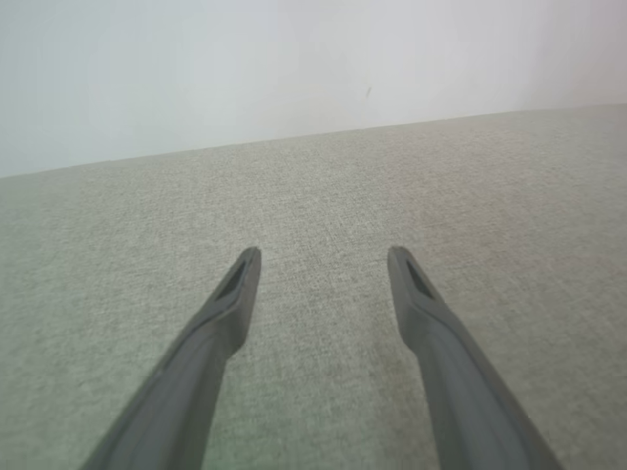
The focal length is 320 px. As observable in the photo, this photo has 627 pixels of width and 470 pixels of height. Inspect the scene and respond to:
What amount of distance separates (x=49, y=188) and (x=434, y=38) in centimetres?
49.2

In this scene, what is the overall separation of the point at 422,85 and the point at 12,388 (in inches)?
21.45

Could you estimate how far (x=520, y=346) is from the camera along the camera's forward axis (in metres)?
0.109

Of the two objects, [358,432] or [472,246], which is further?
[472,246]

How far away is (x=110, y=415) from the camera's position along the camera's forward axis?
9.7cm

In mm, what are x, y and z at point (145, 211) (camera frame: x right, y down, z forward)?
(-100, -14, 190)

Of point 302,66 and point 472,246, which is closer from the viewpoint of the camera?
point 472,246

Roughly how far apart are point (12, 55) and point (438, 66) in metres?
0.539

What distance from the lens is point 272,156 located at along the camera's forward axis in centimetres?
25.0

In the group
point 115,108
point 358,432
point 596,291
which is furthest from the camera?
point 115,108

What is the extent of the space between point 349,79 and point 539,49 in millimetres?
326

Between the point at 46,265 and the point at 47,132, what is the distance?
0.340 m

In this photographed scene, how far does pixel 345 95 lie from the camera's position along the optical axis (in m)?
0.463

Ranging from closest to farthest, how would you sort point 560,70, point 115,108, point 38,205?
point 38,205, point 115,108, point 560,70

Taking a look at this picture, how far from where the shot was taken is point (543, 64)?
514 millimetres

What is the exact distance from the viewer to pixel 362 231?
6.41 inches

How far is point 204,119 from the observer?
433mm

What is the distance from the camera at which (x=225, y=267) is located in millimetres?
147

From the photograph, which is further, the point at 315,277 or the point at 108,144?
the point at 108,144

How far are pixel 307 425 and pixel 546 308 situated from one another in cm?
10.4

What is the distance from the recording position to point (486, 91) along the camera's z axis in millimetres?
514

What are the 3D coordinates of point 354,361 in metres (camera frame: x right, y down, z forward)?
(0.015, 0.044, 0.108)

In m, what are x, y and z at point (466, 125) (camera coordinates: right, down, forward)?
(0.152, -0.109, 0.314)
